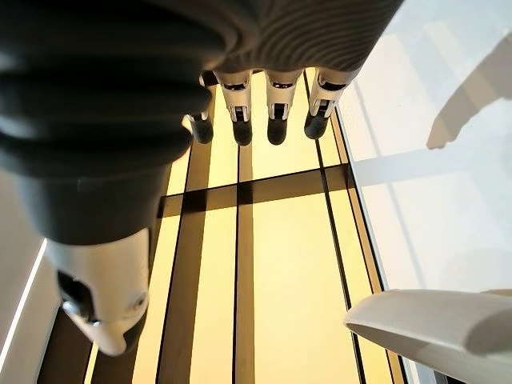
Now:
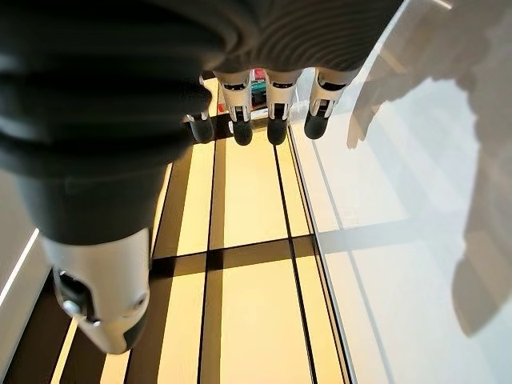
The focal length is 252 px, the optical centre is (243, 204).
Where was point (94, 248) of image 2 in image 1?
on the gripper
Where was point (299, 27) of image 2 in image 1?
on the gripper
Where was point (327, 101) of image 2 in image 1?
on the gripper
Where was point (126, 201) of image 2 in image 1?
on the gripper
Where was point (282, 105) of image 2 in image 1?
on the gripper
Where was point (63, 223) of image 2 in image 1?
on the gripper
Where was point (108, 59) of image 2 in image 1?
on the gripper
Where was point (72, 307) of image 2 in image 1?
on the gripper
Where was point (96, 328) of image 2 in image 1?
on the gripper
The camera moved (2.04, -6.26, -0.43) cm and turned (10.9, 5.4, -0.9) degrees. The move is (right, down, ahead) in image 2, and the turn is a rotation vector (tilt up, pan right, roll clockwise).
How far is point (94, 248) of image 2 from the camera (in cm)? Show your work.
Match in image 1: it moves with the camera, so can't triangulate
Depth by eye: about 6.6 cm
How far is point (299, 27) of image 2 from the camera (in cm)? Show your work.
Match in image 1: it moves with the camera, so can't triangulate
Depth by eye: about 7.1 cm
